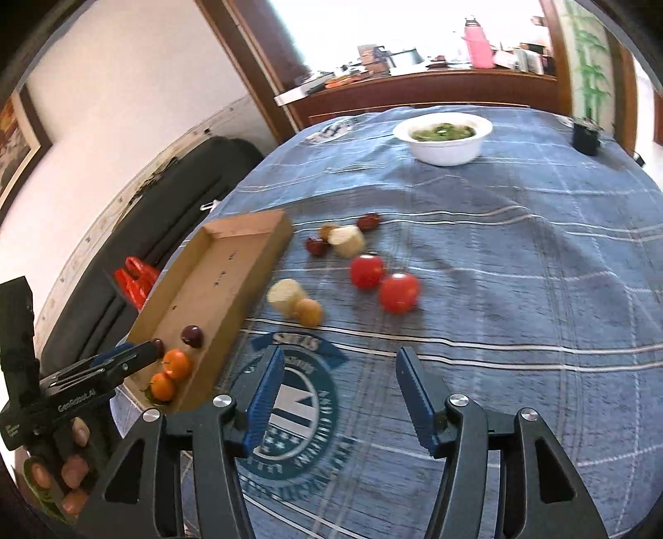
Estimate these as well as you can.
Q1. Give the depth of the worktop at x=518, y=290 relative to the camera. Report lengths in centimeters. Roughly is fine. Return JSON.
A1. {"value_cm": 18}

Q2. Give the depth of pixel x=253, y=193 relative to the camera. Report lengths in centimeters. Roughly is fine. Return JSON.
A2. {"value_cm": 50}

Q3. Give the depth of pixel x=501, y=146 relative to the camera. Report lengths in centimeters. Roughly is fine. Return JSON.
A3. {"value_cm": 31}

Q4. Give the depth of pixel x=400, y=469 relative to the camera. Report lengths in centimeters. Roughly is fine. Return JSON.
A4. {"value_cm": 13}

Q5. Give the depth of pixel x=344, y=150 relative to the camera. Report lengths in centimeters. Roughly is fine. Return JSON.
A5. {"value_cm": 48}

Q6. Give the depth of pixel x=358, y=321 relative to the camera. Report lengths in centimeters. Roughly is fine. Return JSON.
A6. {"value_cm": 22}

